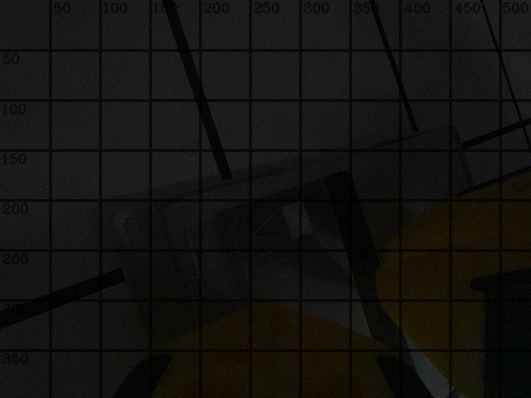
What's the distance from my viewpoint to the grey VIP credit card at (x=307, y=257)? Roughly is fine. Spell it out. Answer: Four inches
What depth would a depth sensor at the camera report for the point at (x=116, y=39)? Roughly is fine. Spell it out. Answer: Four inches
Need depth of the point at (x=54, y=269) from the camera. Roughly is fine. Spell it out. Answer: Three inches
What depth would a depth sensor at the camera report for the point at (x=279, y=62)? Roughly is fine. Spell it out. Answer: Five inches
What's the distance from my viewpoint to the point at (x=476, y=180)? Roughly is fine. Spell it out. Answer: Seven inches
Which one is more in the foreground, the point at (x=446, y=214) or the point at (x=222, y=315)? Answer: The point at (x=222, y=315)
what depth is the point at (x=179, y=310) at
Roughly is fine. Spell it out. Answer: Three inches
